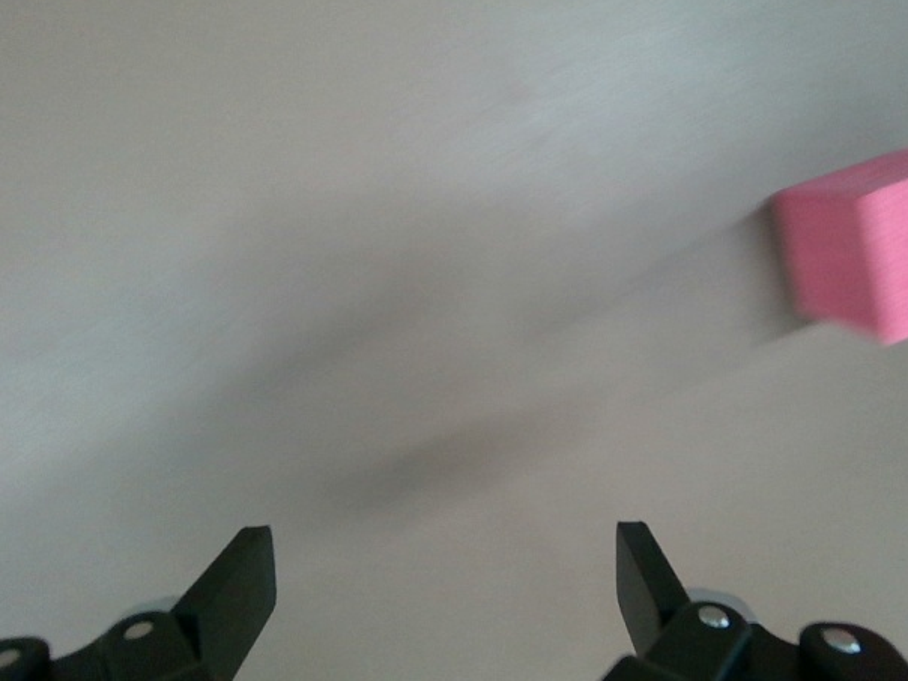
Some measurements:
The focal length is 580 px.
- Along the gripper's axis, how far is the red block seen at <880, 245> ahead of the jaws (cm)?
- Approx. 5.7 centimetres
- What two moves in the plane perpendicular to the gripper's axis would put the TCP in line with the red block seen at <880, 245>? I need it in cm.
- Right: 15.7 centimetres / up: 8.2 centimetres
